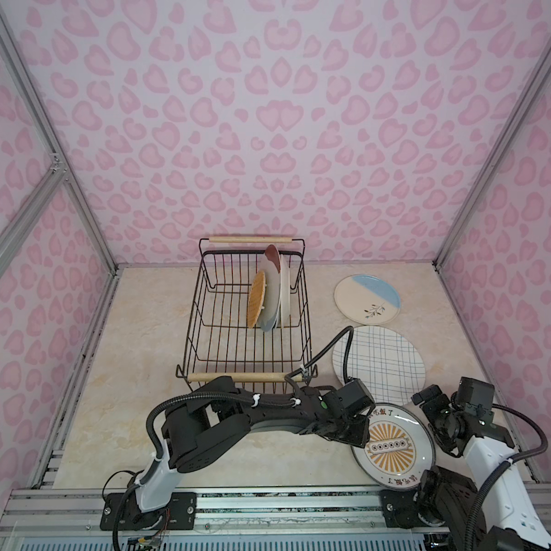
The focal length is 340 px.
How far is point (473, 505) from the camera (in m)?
0.46
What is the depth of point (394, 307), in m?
1.10
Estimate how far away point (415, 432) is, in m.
0.85
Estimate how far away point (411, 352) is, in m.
0.99
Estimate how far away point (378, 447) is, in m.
0.83
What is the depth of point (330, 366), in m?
0.96
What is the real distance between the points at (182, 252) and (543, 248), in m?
1.04
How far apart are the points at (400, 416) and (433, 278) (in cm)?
55.3
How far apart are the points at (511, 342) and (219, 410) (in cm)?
85.5
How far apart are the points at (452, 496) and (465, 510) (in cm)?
3.5
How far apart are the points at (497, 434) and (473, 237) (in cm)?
71.1
